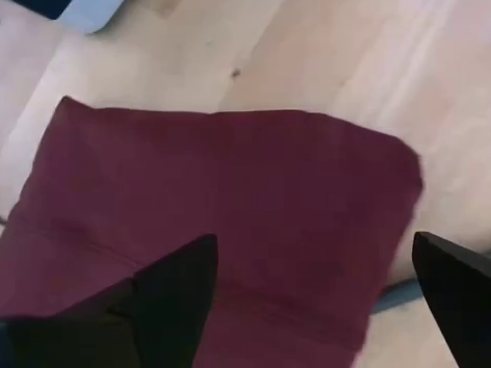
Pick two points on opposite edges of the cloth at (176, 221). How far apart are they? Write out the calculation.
Real size: about 17.3 cm
Edges: (24, 186), (387, 270)
Size in the image = sqrt((387 - 24)^2 + (270 - 186)^2) = 373 px
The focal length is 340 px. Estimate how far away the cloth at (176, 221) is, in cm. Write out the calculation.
Depth = focal length * real size / size in the image = 340 * 17.3 / 373 = 15.8 cm
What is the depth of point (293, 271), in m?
0.147
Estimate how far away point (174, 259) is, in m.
0.084
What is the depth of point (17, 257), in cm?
15.7
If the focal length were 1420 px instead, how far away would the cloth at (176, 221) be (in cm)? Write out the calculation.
Depth = focal length * real size / size in the image = 1420 * 17.3 / 373 = 65.9 cm
